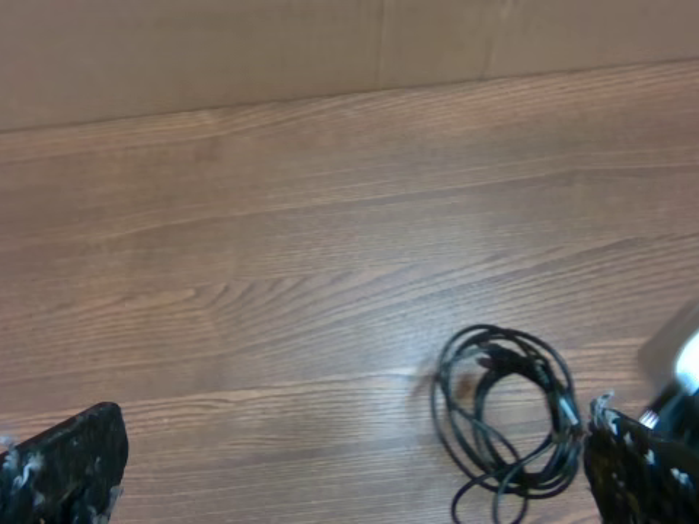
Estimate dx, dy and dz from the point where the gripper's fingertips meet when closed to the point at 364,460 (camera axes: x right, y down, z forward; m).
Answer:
(0.015, 0.176, 0.402)

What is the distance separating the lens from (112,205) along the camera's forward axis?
1.990 ft

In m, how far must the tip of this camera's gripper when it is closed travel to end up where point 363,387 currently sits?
0.439

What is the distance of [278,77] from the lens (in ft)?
2.020

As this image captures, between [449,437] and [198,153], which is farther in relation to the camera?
[198,153]

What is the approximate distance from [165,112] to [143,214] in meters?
0.154

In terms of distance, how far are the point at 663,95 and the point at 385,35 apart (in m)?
0.398

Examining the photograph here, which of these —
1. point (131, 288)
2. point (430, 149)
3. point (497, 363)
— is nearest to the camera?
point (497, 363)

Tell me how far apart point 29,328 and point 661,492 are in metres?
0.644

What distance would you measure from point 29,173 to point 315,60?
1.323ft

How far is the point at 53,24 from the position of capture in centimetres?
50.7

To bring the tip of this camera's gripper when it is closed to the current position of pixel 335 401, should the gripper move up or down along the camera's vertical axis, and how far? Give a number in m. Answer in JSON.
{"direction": "down", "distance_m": 0.118}

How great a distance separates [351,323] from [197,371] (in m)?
0.181

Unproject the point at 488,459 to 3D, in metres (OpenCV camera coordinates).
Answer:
(0.146, 0.208, 0.492)

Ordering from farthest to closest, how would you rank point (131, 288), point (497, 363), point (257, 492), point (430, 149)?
point (430, 149) → point (131, 288) → point (497, 363) → point (257, 492)

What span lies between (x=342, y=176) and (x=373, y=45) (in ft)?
0.539

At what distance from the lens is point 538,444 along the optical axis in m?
0.496

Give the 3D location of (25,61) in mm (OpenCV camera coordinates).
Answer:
(-374, -232, 550)

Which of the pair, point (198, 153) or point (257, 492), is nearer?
point (257, 492)

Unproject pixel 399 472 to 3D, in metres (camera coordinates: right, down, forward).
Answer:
(0.053, 0.220, 0.492)

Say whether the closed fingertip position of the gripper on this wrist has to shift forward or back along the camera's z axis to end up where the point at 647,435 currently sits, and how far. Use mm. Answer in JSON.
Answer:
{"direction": "back", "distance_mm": 17}

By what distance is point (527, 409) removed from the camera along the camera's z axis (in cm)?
50.8

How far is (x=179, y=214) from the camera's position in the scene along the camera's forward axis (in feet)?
1.967

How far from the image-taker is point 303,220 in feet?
1.940

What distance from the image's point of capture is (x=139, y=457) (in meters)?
0.505

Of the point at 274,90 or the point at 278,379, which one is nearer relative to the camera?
the point at 278,379

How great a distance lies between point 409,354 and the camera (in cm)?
53.2
